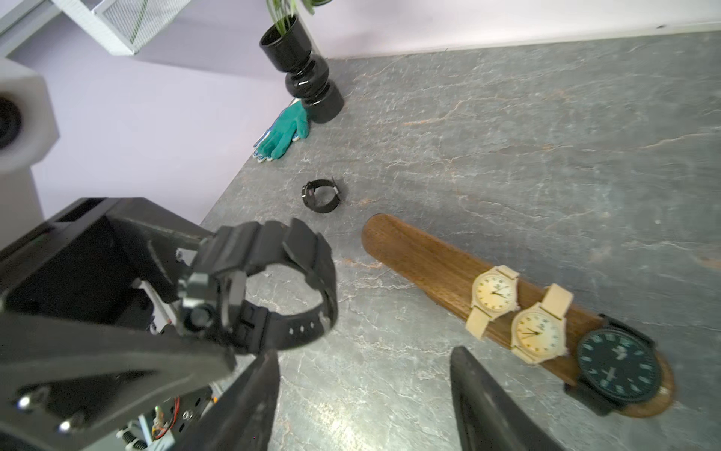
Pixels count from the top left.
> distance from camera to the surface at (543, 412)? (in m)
0.225
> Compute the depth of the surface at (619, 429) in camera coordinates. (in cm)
20.3
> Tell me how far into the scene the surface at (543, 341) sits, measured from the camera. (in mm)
180
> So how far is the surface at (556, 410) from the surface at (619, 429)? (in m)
0.040
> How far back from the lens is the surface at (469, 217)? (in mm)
337
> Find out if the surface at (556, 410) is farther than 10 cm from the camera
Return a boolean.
True
